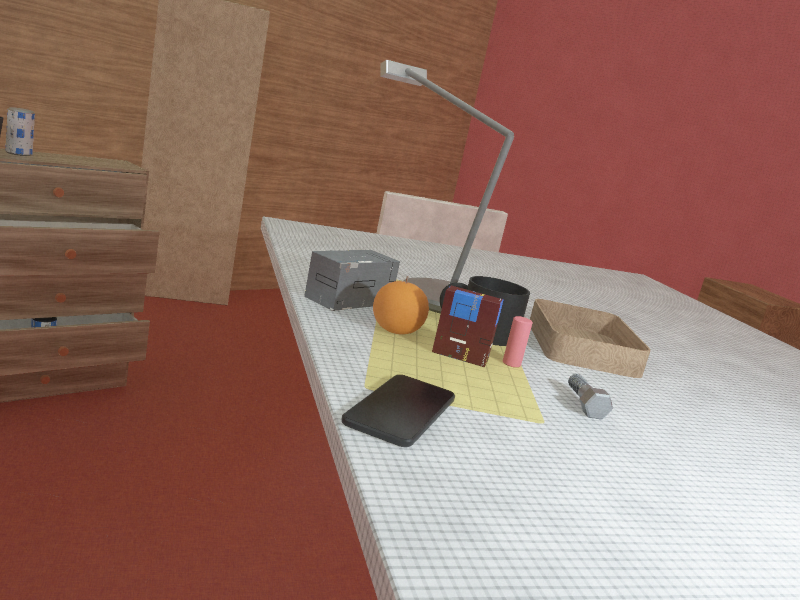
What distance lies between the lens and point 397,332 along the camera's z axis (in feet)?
3.091

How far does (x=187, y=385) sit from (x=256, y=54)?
1.467 m

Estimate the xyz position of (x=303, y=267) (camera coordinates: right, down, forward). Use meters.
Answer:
(-0.167, -0.056, 1.207)

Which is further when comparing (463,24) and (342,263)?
(463,24)

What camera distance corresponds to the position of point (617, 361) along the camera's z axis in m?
0.983

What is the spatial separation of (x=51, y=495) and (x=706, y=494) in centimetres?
153.8

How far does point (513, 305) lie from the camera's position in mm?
990

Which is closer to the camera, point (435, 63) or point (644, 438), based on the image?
point (644, 438)

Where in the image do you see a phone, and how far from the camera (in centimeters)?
(399,410), 70.1 centimeters

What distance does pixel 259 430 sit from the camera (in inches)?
86.45

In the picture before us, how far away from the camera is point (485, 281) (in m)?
1.064

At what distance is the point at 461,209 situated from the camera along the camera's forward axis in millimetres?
2486

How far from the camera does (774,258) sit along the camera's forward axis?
313.0cm

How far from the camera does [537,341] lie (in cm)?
106.5

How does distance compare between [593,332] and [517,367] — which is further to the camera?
[593,332]

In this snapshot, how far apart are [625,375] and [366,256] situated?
414mm

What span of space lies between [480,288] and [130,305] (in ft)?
4.814

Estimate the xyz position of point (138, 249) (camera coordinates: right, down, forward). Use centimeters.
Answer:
(-76.0, -14.7, 203.2)
